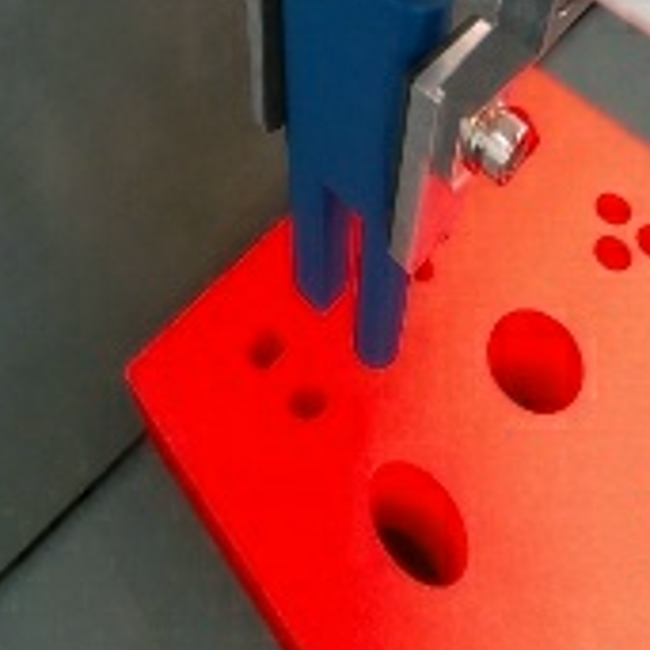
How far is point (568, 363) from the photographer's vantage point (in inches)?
9.43

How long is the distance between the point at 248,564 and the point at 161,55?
0.547 feet

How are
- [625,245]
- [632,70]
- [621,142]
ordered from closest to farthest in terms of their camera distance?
[625,245]
[621,142]
[632,70]

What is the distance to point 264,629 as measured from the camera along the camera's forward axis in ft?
0.78

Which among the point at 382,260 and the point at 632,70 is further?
the point at 632,70

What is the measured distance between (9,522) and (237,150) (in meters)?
0.15

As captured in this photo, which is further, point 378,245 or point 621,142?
point 621,142

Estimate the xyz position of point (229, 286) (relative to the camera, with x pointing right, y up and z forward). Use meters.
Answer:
(-0.040, 0.012, 0.248)

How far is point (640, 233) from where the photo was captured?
0.854ft

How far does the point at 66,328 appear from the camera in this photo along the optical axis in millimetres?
246

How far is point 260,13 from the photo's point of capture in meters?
0.13

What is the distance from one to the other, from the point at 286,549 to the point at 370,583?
2.9 centimetres

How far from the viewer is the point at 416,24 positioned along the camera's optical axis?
0.11m

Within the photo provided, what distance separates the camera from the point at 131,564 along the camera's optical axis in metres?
0.25

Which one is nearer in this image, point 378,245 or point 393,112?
point 393,112

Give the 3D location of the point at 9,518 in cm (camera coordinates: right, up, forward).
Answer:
(-12.9, -5.9, 24.2)

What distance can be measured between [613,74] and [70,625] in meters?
0.38

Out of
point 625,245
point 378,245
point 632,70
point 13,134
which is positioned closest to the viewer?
point 378,245

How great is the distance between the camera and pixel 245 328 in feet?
0.79

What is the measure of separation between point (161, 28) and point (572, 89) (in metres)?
0.26

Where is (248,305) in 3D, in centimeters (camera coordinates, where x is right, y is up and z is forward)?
(-3.1, 0.6, 24.4)

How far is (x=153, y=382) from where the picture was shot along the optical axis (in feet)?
0.75

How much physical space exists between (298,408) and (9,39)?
0.518 ft
